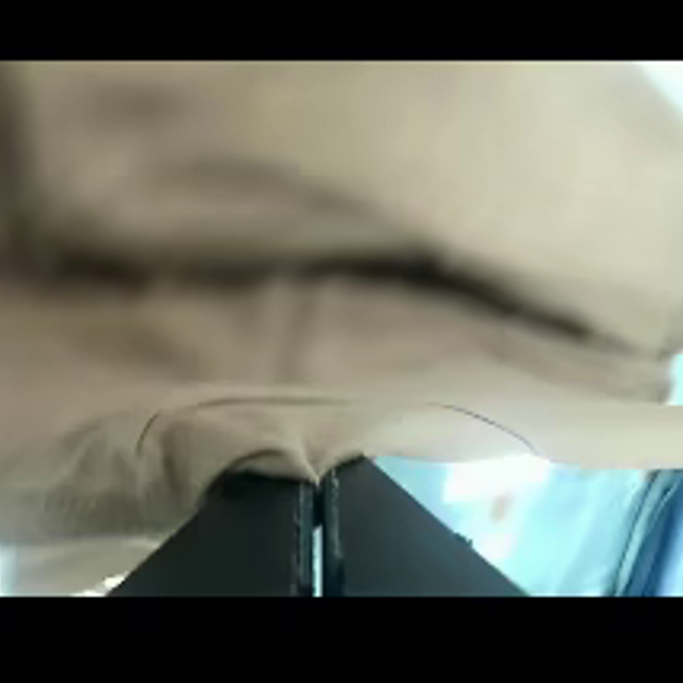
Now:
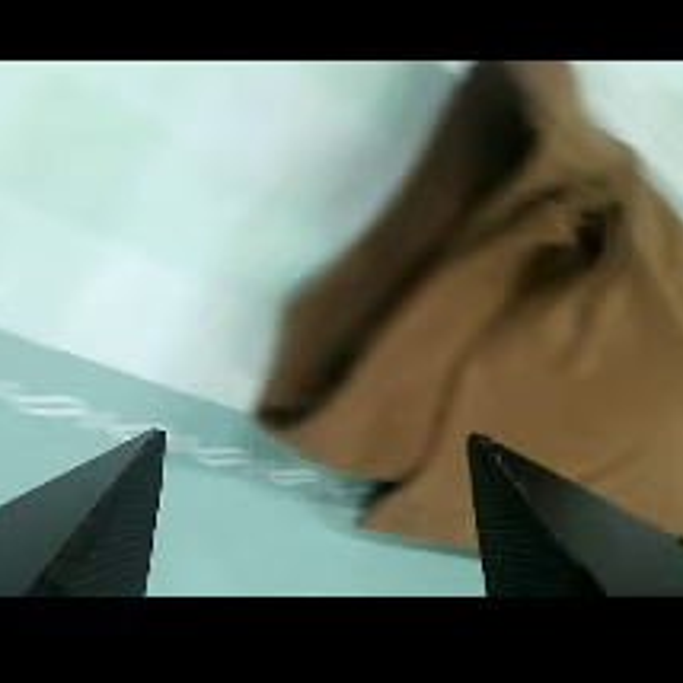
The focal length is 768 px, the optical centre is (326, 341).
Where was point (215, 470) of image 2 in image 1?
out of view
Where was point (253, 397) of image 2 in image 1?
out of view
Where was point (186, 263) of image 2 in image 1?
out of view
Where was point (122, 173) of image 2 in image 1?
out of view
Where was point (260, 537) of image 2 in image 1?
out of view
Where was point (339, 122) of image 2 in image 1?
out of view
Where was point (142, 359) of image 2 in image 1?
out of view
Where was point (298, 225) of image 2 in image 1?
out of view
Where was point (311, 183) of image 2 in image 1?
out of view
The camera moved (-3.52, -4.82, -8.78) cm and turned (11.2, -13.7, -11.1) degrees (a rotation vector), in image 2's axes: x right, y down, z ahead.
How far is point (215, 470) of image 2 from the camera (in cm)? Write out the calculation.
In image 1: out of view, so can't triangulate
Depth ~ 29.2 cm
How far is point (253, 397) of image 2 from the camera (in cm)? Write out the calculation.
In image 1: out of view, so can't triangulate
Depth ~ 29.0 cm
